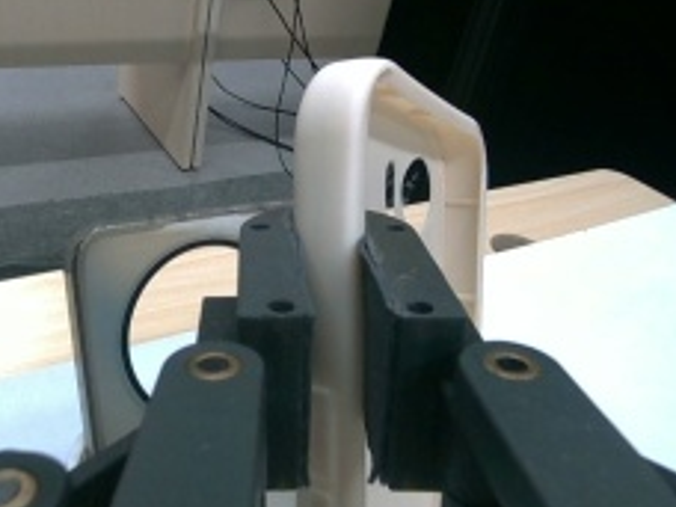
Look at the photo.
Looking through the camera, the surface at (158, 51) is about 1534 millimeters away.
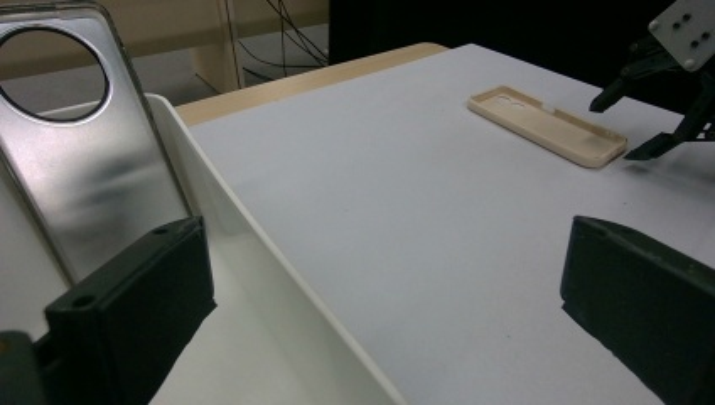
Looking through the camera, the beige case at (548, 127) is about 422 millimeters away.
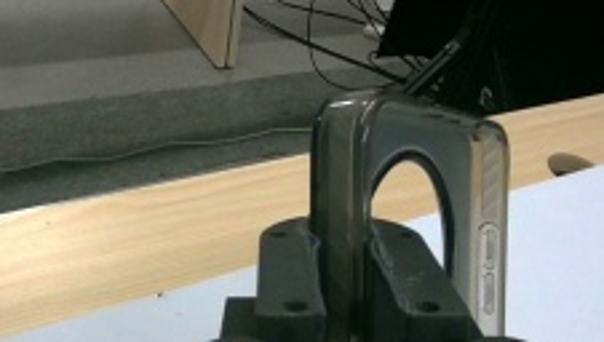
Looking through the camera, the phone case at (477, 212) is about 136 millimeters away.
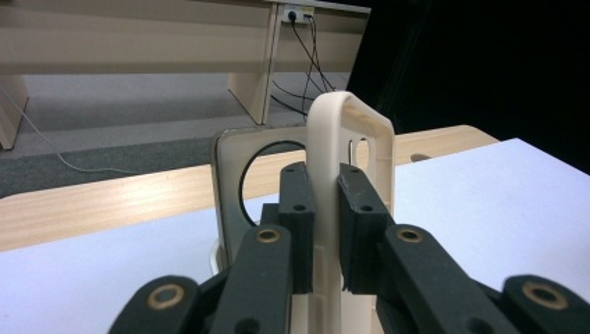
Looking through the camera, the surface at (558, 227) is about 375 millimeters away.
